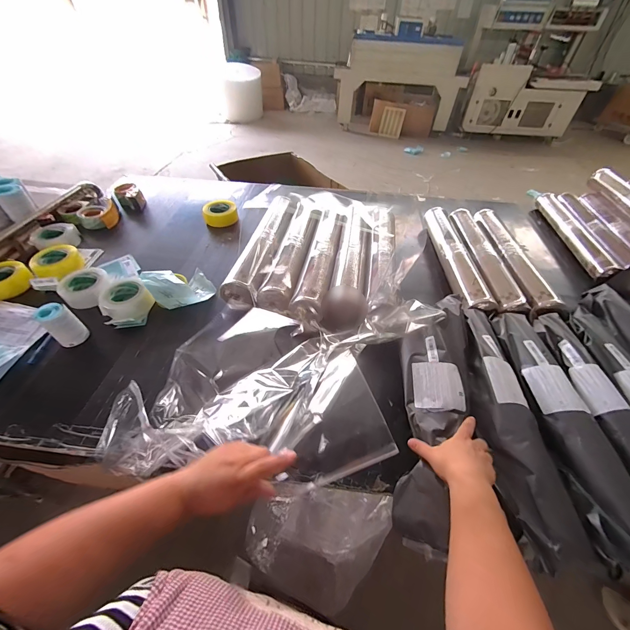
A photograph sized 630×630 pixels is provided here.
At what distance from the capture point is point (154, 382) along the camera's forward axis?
0.62 metres

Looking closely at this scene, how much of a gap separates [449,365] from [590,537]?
1.063 feet

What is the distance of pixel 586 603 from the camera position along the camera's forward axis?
1088 mm

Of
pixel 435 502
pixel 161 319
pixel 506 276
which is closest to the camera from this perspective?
pixel 435 502

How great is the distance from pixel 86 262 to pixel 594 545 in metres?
1.23

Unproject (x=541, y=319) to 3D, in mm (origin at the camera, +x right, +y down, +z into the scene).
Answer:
(595, 12, 761)

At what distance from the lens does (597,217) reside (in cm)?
113.1

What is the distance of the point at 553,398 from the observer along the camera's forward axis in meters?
0.59

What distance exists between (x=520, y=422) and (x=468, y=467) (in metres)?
0.19

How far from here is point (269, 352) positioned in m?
0.63

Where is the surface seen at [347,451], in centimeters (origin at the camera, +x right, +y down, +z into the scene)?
(5.2, 21.8, 46.2)

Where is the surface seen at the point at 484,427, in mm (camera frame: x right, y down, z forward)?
(335, 222, 570)

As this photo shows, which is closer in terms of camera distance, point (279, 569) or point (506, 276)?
point (279, 569)

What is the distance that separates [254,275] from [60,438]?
528mm

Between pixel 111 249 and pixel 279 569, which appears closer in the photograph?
pixel 279 569

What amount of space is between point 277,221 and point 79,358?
65.9 centimetres

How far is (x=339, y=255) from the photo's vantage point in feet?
2.91

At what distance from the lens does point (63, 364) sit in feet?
1.98

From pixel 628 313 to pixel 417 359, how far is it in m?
0.62

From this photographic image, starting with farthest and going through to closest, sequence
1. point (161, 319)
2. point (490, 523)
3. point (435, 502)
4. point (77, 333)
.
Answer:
point (161, 319)
point (77, 333)
point (435, 502)
point (490, 523)

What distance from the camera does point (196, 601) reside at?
0.827 ft

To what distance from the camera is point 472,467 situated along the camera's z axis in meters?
0.44

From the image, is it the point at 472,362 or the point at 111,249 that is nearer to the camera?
the point at 472,362
